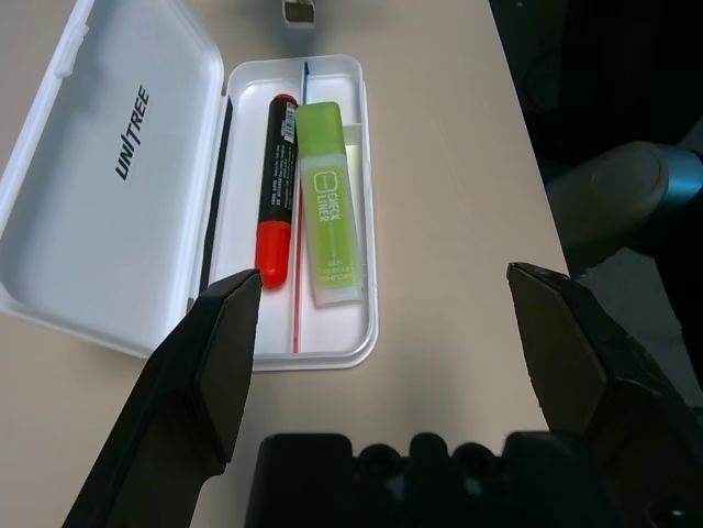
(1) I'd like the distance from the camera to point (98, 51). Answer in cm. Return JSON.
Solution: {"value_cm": 18.1}
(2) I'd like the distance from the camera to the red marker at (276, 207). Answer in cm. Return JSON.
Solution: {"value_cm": 22.8}
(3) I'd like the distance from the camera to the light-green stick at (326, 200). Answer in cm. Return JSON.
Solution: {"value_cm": 22.6}
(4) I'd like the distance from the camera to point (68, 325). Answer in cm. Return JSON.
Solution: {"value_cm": 15.3}
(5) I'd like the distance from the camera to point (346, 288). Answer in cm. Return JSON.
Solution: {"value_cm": 21.2}
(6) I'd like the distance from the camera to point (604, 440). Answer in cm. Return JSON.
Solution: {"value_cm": 7.9}
